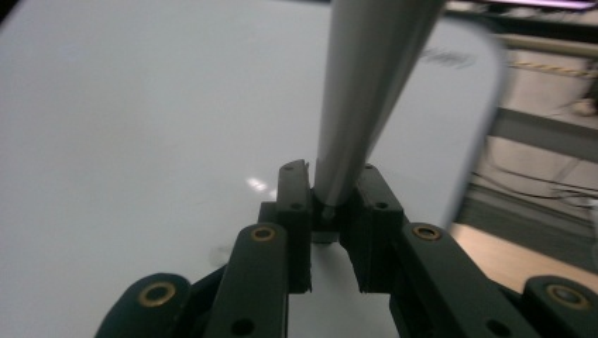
Input: In this picture, how far from the camera is the spot at (x=140, y=106), in centimetres? Round it. Number only.
Output: 18
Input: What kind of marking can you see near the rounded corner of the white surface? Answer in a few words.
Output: a faint, blurry grey marking
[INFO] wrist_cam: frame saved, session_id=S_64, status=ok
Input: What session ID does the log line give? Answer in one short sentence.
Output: The session ID in the log is S_64.
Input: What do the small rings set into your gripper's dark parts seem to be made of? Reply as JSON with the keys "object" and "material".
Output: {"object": "small rings", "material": "brass-coloured metal"}
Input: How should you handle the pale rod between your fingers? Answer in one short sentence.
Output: Keep a firm, even grip on the rod and move slowly so it doesn't tilt or slip.
